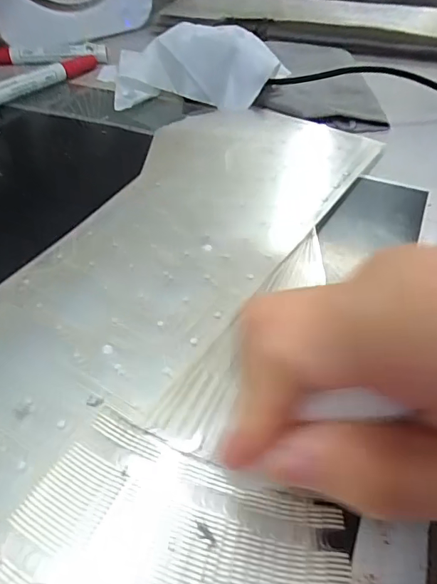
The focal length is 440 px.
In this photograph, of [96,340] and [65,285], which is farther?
[65,285]

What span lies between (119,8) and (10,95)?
0.745ft

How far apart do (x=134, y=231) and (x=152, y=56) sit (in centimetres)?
21.9

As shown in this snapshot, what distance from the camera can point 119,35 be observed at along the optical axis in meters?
0.534

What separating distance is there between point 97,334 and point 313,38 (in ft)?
1.456

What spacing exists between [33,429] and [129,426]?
0.116ft

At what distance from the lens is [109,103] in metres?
0.393

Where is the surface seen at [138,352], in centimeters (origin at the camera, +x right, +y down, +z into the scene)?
(-3.4, 2.6, 18.6)

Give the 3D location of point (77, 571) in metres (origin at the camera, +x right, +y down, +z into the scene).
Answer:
(-0.042, 0.083, 0.127)

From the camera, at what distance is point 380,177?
302 millimetres

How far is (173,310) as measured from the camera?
0.664 feet

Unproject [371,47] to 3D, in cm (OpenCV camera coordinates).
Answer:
(16.0, -25.6, 48.0)

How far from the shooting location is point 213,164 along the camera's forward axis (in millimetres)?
300

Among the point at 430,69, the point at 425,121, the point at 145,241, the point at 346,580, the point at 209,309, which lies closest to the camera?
the point at 346,580

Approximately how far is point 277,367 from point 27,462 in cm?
10.4

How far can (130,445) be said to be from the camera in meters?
0.155

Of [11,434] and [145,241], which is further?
[145,241]

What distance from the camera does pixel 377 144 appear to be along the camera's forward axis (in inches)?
13.09

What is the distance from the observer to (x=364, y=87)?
0.392 meters

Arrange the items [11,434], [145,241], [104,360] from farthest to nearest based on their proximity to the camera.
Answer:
1. [145,241]
2. [104,360]
3. [11,434]

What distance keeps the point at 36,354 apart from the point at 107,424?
4.9 cm

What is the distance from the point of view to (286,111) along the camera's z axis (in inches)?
14.70

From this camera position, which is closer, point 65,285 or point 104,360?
point 104,360
